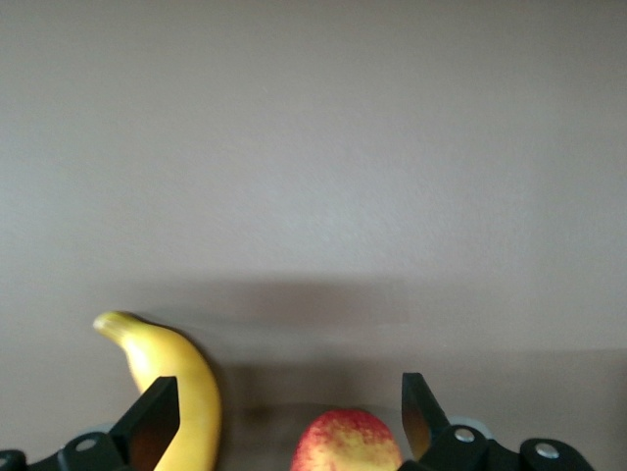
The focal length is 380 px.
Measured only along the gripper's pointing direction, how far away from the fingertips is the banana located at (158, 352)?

About 6.4 cm.

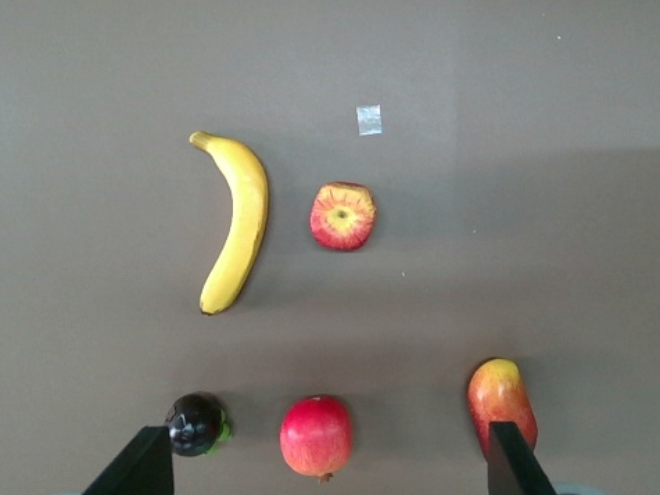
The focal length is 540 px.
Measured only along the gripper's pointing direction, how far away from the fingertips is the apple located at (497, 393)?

About 37.7 cm.

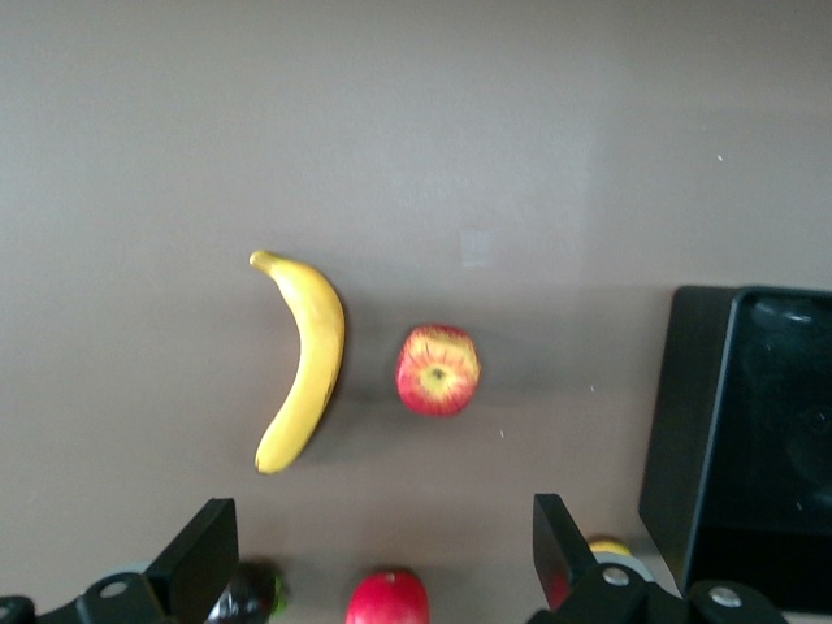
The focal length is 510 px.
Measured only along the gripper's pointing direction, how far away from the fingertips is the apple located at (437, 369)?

About 22.5 cm.

